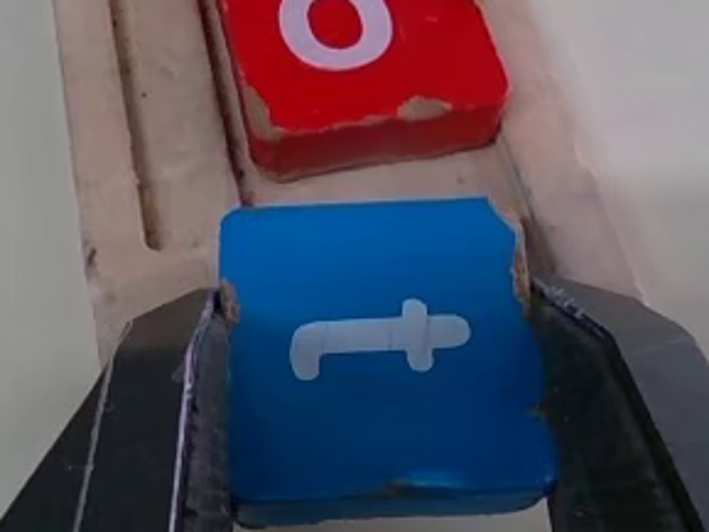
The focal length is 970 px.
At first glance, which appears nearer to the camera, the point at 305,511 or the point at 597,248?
the point at 305,511

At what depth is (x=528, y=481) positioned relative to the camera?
85 millimetres

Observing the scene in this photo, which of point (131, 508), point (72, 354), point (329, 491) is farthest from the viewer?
point (72, 354)

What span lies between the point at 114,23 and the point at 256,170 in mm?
30

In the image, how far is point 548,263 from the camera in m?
0.112

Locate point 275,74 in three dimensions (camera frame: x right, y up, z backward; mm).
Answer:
(-9, 22, -112)

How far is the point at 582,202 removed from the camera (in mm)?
117

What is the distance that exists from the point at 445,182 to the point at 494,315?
0.026 m

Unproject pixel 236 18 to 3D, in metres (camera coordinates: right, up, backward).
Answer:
(-0.014, 0.030, -0.115)

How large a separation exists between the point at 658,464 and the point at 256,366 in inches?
1.53

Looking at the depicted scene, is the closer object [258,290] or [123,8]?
[258,290]

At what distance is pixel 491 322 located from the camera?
0.308 feet

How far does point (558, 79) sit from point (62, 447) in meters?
0.082

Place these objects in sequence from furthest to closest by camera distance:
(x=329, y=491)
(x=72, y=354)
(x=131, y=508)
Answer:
(x=72, y=354) → (x=329, y=491) → (x=131, y=508)

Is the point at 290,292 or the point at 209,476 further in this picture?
the point at 290,292

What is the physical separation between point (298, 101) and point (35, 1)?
43 mm

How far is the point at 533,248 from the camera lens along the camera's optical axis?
0.371 ft

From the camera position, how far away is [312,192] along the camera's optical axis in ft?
0.373

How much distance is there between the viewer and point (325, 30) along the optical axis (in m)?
0.115

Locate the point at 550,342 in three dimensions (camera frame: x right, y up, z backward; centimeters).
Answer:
(1.8, -0.7, -9.0)

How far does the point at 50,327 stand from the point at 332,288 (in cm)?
3.4

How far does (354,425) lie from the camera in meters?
0.088

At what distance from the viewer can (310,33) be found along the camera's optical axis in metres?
0.115
